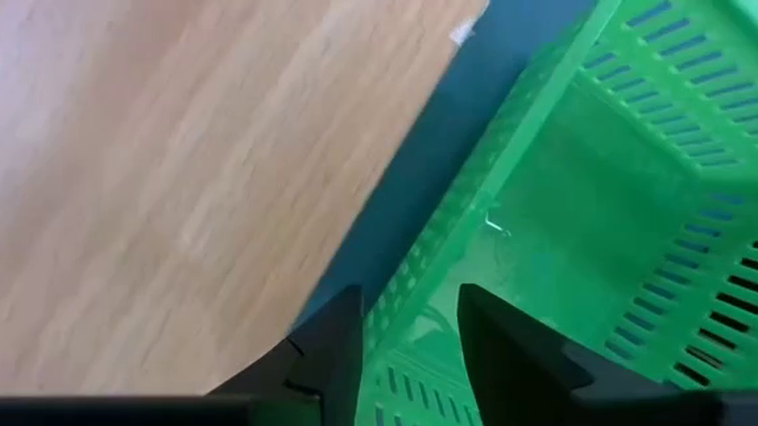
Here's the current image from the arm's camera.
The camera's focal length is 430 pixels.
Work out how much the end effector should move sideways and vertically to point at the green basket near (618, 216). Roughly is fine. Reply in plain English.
8 centimeters to the right and 1 centimeter up should do it.
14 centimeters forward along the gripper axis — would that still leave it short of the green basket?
no
